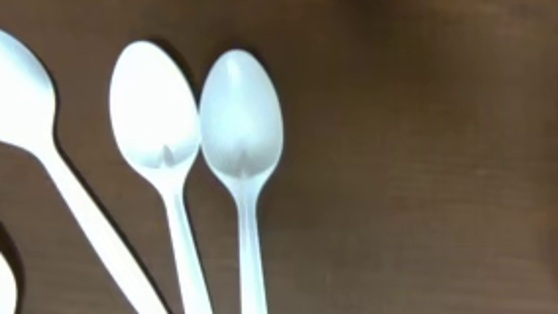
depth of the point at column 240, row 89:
12.1 inches
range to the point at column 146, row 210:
12.0 inches
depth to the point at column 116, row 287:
11.8 inches
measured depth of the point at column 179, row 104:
12.2 inches
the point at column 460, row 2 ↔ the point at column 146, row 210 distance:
7.3 inches
